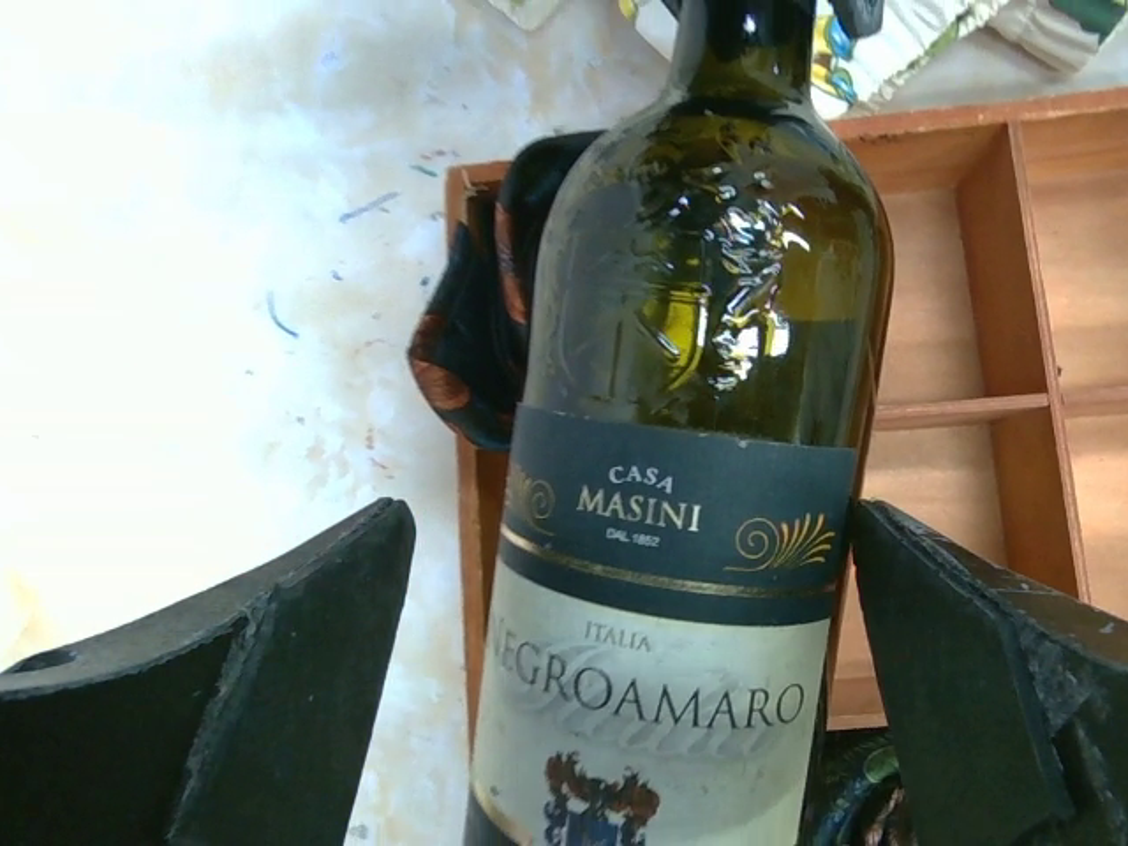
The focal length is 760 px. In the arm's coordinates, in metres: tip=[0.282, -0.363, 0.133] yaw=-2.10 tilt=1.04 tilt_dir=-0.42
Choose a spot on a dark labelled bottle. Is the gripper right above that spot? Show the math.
Dark labelled bottle: pixel (712, 289)
Spot straight below the gripper: (629, 522)
Error right in the picture ≈ 0.020 m
Error up in the picture ≈ 0.036 m
Picture right, in the arm's axes = (cos(yaw), sin(yaw)) = (cos(-2.10), sin(-2.10)) = (-0.505, -0.863)
Picture up, in the arm's axes = (-sin(yaw), cos(yaw)) = (0.863, -0.505)
Move = error right · picture right + error up · picture up = 0.020 · (-0.505, -0.863) + 0.036 · (0.863, -0.505) = (0.021, -0.035) m
Goal = tip + move = (0.282, -0.363) + (0.021, -0.035) = (0.303, -0.398) m
Distance to move = √(0.021² + (-0.035)²) = 0.041 m
Lined up (within 0.02 m)? 0.041 ≥ 0.02, so no
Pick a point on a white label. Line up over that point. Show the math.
White label: pixel (645, 712)
Spot straight below the gripper: (629, 522)
Error right in the picture ≈ 0.008 m
Error up in the picture ≈ -0.031 m
Picture right, in the arm's axes = (cos(yaw), sin(yaw)) = (cos(-2.10), sin(-2.10)) = (-0.505, -0.863)
Picture up, in the arm's axes = (-sin(yaw), cos(yaw)) = (0.863, -0.505)
Move = error right · picture right + error up · picture up = 0.008 · (-0.505, -0.863) + (-0.031) · (0.863, -0.505) = (-0.031, 0.009) m
Goal = tip + move = (0.282, -0.363) + (-0.031, 0.009) = (0.251, -0.354) m
Distance to move = √((-0.031)² + 0.009²) = 0.032 m
Lined up to begin with (within 0.02 m)? 0.032 ≥ 0.02, so no
